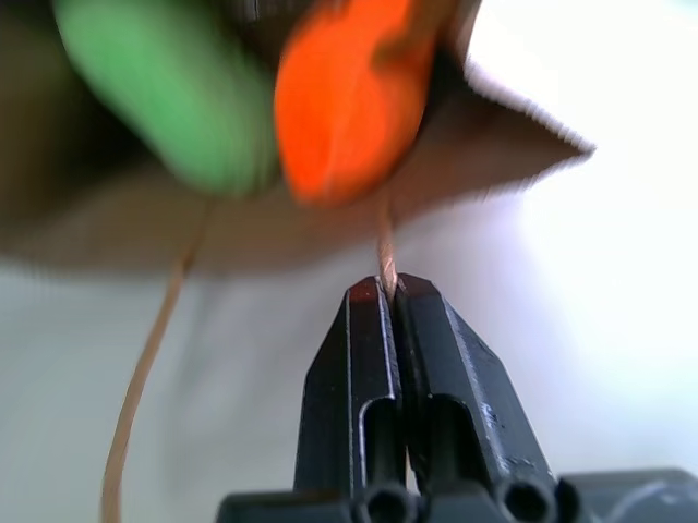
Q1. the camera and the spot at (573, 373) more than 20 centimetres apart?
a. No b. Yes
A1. a.

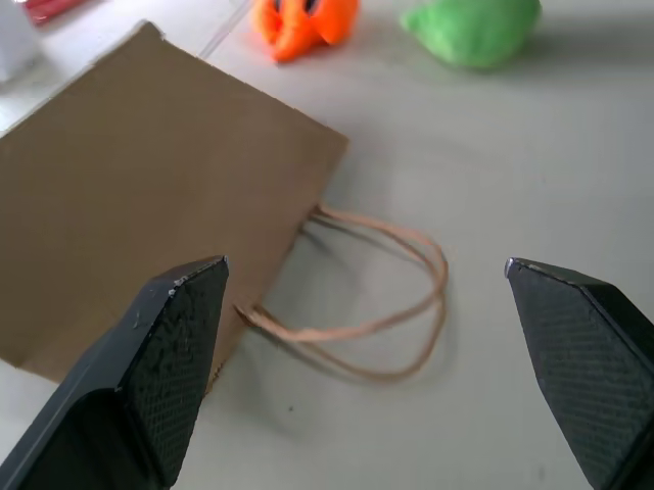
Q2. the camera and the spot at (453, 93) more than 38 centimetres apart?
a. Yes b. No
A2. b.

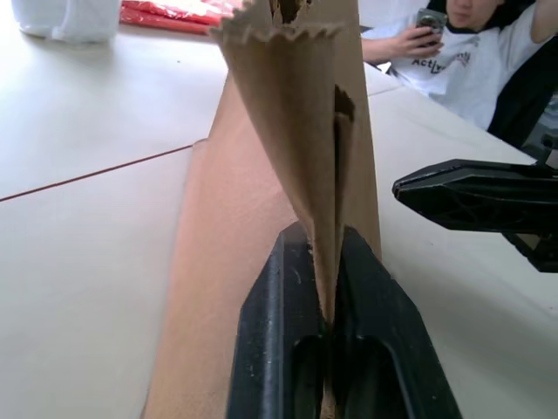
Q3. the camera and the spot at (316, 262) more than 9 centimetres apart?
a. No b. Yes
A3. a.

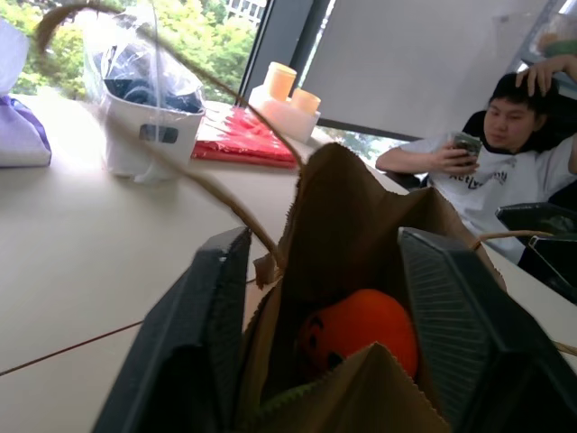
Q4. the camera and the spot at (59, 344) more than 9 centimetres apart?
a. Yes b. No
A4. a.

